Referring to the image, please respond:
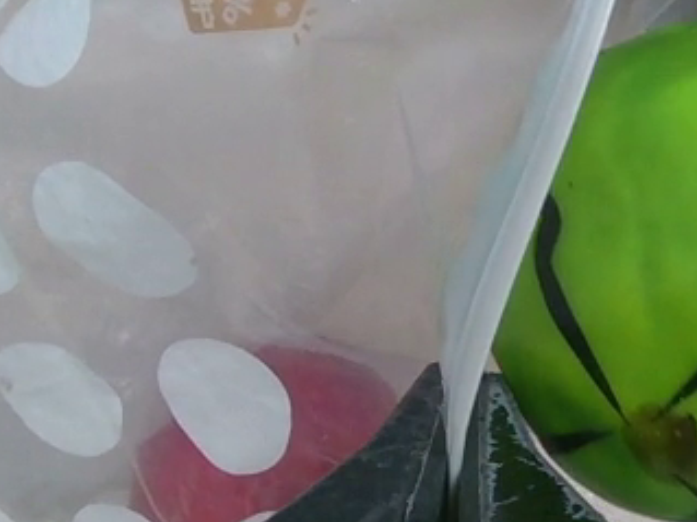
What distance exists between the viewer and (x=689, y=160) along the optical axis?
11.6 cm

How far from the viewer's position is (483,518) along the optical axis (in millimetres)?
85

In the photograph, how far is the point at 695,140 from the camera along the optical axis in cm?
11.6

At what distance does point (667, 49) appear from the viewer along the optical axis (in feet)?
0.42

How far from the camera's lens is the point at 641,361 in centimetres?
11.9

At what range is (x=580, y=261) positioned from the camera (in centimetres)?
12.5

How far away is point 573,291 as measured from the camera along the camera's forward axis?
4.93 inches

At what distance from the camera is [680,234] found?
11.5 centimetres
